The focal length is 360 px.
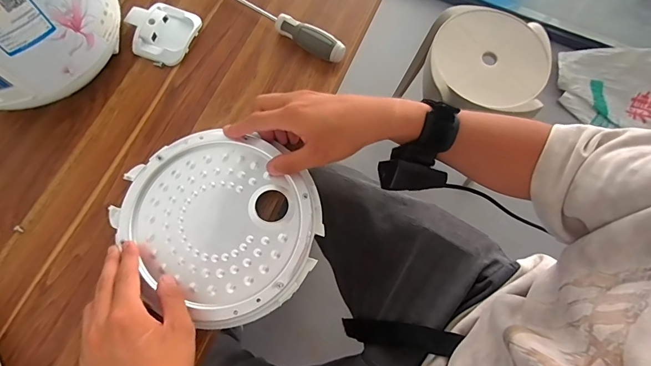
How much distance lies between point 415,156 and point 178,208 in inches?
9.48

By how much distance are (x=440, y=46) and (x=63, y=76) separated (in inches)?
26.95

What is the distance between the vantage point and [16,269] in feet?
1.163

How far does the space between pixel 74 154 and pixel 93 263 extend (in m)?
0.122

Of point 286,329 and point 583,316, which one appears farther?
point 286,329

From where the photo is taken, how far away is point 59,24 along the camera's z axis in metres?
0.331

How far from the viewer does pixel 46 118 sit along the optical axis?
40.4cm

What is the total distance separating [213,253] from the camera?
0.351 meters

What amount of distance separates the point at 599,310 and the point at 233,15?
48.0 centimetres

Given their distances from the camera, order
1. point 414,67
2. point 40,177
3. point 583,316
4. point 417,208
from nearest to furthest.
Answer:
1. point 583,316
2. point 40,177
3. point 417,208
4. point 414,67

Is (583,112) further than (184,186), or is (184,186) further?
(583,112)

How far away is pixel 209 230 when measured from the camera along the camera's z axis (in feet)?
1.174

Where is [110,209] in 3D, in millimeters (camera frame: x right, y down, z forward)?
(-218, 27, 369)

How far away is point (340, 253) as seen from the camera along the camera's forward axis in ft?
1.848

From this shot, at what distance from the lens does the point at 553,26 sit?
1326 millimetres

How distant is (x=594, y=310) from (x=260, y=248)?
0.281 m

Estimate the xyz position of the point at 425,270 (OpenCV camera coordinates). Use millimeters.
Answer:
(141, 124, 513)

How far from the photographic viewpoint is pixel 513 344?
30.4cm

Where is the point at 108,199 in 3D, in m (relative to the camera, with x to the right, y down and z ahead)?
(-0.223, 0.017, 0.376)

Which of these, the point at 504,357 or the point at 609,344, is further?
the point at 504,357

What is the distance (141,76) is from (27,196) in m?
0.174

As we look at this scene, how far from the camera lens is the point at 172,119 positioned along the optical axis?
16.00 inches

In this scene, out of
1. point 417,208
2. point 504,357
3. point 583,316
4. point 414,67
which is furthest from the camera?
point 414,67
